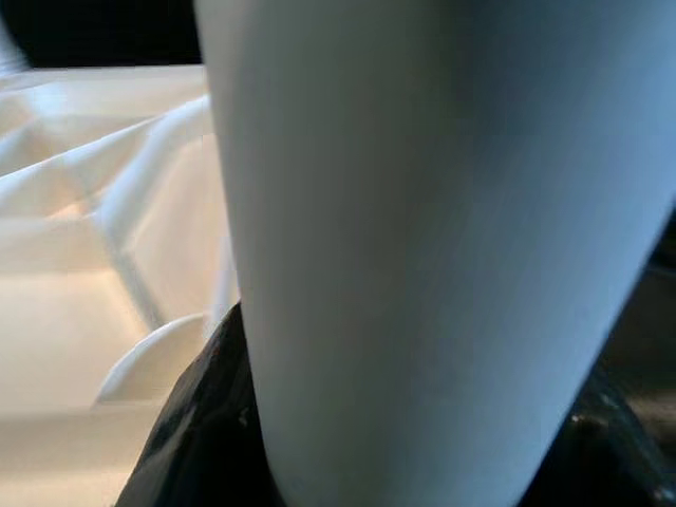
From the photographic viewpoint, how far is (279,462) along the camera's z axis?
0.196 ft

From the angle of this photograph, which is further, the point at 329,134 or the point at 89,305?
the point at 89,305

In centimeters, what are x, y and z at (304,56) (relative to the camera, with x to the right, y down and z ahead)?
(-0.3, -1.8, 4.0)

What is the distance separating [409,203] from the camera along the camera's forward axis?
0.144ft

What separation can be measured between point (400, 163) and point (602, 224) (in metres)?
0.025

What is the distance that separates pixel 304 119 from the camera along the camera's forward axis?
0.043 m

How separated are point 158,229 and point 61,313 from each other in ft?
0.202

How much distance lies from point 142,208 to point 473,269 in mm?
238

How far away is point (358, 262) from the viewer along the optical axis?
4.9 centimetres

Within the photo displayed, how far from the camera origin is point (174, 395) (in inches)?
2.44

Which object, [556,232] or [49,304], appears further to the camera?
[49,304]

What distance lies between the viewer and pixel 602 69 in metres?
0.039

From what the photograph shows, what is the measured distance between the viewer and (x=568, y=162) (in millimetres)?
43

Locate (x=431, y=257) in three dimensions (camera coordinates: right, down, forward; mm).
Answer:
(10, 1, 46)

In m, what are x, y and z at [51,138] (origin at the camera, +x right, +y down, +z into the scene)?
(-0.213, -0.081, 0.313)

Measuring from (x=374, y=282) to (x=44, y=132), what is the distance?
0.366 m

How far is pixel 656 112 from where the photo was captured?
43 millimetres

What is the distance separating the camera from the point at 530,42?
0.122 feet

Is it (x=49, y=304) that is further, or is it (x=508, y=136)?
(x=49, y=304)

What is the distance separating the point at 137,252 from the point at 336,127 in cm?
19.5

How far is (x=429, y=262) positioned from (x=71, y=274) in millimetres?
220
